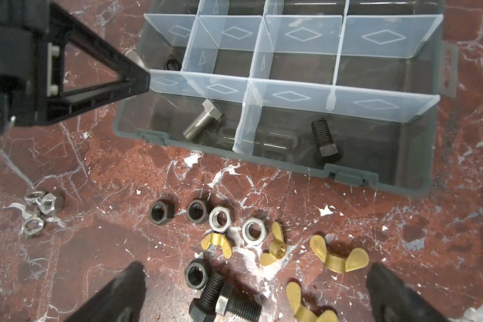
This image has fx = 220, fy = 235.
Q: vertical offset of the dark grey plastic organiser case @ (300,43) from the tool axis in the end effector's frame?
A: up: 7.1 cm
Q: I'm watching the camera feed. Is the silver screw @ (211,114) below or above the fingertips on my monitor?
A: above
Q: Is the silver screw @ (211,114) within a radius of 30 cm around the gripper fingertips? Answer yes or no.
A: yes
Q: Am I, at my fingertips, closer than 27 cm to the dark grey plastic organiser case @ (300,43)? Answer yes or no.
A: yes
